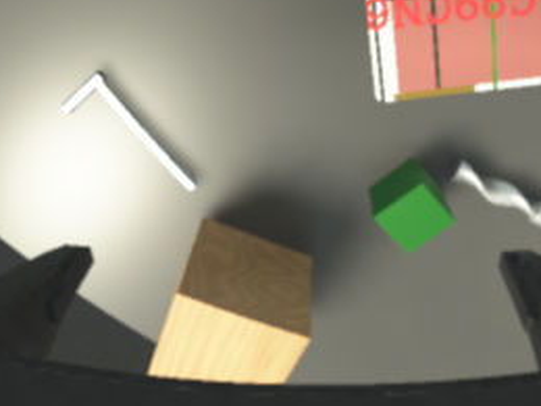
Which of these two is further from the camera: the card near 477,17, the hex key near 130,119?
The hex key
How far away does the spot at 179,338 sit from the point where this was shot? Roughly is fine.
About 19 centimetres
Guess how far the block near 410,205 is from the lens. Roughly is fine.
About 19 centimetres
